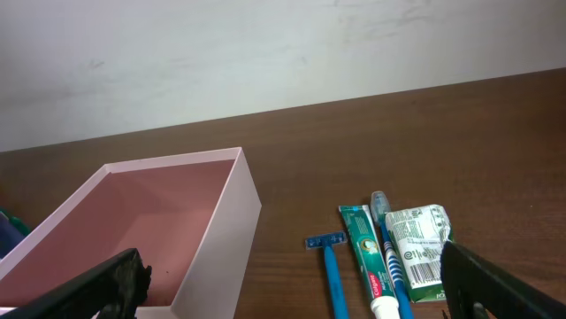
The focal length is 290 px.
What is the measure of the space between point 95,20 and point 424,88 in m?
0.681

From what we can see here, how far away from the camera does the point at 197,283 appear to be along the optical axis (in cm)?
20.5

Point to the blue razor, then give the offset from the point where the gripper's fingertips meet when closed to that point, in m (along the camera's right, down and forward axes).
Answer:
(329,258), offset (0.046, 0.059, 0.176)

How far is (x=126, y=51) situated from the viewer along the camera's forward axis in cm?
61.0

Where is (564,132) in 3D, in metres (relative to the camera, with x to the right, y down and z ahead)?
(0.371, -0.034, 0.372)

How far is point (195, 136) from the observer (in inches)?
24.34

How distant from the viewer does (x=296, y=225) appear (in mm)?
337

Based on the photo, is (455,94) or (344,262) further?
(455,94)

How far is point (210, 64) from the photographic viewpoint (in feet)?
1.973

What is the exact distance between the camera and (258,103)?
63.7cm

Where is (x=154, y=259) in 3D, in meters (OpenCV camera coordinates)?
(-0.151, 0.120, 0.341)

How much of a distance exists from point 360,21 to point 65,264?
0.566m

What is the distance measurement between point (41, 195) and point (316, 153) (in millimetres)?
528

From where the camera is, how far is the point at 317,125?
54.0cm

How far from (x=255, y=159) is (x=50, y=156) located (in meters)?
0.581

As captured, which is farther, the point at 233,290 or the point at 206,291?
the point at 233,290

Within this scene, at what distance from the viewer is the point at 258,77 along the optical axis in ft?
1.983

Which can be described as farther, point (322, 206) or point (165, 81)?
point (165, 81)
